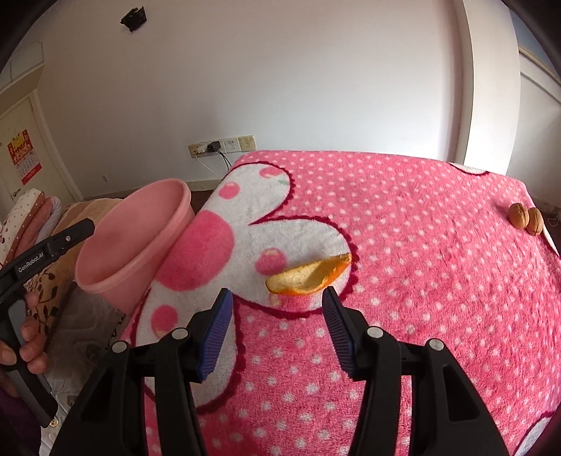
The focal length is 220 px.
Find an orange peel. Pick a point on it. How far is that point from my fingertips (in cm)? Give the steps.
Where the fingertips would meet: pixel (280, 297), depth ≈ 12.9 cm
Orange peel: pixel (310, 274), depth ≈ 16.9 cm
Ahead = object depth - fingertip depth = 16.9 - 12.9 = 4.0 cm
Right of the fingertips ≈ 2.4 cm
Down from the fingertips ≈ -0.8 cm
Distance = √(ahead² + right² + down²) = √(4.0² + 2.4² + (-0.8)²) = 4.7 cm
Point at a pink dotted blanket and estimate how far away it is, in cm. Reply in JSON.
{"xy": [403, 298], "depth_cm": 14.5}
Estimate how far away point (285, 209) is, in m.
0.247
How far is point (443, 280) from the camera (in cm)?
14.5
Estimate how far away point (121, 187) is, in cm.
160.6
